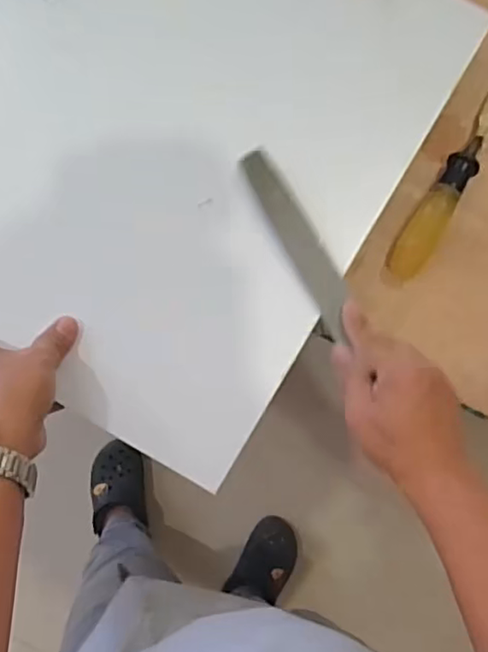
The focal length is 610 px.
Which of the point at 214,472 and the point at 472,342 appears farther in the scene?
the point at 472,342

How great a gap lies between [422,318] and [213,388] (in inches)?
7.99

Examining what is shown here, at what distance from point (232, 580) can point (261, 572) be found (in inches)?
2.42

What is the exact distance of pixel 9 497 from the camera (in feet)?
1.230

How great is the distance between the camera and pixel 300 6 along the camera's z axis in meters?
0.576

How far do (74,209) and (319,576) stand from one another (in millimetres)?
954

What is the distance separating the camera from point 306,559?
1.215 metres

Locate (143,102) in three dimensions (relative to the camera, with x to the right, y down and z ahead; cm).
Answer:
(-8.8, -18.8, 55.2)

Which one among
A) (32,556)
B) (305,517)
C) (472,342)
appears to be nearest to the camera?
(472,342)

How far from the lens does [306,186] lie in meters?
0.597

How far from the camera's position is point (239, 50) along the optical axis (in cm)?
57.1

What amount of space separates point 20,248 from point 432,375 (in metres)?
0.346

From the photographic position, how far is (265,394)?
0.498 metres

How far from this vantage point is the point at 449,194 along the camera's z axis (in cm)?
55.1

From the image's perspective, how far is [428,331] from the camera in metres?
0.560

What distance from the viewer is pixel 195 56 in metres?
0.560

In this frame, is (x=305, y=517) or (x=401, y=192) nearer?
(x=401, y=192)

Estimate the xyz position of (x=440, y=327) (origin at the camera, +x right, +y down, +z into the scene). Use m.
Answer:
(0.176, 0.004, 0.559)

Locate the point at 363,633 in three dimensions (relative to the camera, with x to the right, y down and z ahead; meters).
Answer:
(0.237, 0.608, 1.147)

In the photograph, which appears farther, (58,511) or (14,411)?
(58,511)

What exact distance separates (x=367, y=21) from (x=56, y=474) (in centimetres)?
93.9

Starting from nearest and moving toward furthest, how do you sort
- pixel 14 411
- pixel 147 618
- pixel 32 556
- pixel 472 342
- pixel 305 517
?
pixel 14 411 → pixel 147 618 → pixel 472 342 → pixel 32 556 → pixel 305 517

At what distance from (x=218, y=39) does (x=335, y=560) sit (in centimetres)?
98.8
